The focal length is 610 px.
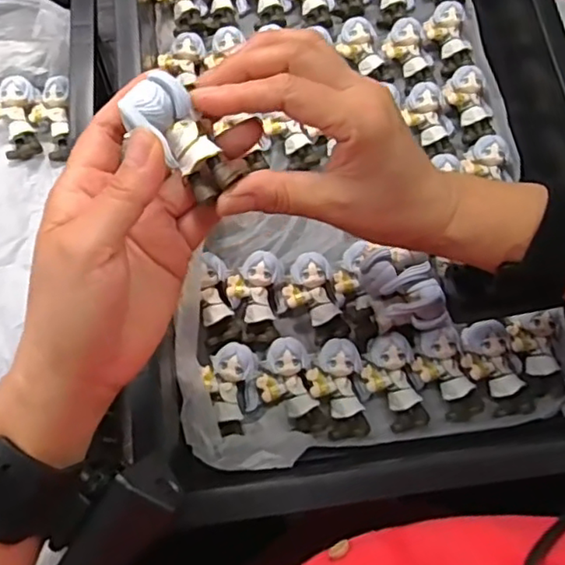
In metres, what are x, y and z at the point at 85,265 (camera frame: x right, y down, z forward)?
(-0.075, -0.007, 0.233)

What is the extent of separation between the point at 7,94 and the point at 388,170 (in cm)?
30.9

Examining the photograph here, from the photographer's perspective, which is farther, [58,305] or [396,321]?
[396,321]

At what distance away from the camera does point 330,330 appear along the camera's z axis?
425mm

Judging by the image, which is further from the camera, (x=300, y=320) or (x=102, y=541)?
(x=300, y=320)

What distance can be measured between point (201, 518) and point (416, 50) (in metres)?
0.367

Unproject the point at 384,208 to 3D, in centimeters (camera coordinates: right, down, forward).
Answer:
(4.8, -3.5, 28.4)

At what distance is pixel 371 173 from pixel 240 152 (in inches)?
2.44

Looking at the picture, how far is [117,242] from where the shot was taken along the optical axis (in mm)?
240

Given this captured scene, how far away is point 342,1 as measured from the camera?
1.595ft

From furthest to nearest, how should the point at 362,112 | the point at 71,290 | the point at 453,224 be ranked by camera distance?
1. the point at 453,224
2. the point at 362,112
3. the point at 71,290

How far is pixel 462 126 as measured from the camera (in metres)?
0.465

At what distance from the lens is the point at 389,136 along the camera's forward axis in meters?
0.272

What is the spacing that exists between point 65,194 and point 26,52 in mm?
255

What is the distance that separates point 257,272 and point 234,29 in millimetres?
196

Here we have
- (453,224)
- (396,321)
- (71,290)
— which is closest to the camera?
(71,290)

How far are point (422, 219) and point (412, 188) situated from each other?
0.057 ft

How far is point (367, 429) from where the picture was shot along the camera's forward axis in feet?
1.322

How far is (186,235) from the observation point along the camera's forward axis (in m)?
0.287

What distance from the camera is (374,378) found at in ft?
1.332

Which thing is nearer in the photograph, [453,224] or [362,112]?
[362,112]

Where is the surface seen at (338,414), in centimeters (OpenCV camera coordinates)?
(3.6, 8.3, 40.2)

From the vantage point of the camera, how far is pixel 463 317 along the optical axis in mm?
362
